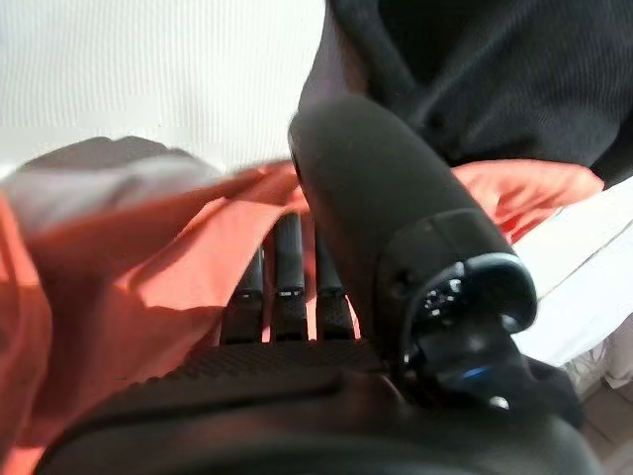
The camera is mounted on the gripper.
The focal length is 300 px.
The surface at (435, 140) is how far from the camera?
About 18.1 cm.

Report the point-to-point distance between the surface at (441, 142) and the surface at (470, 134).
I'd say 2.0 cm.

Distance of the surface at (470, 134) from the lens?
Estimated at 18.4 cm.

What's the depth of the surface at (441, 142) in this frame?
About 18.1 cm.

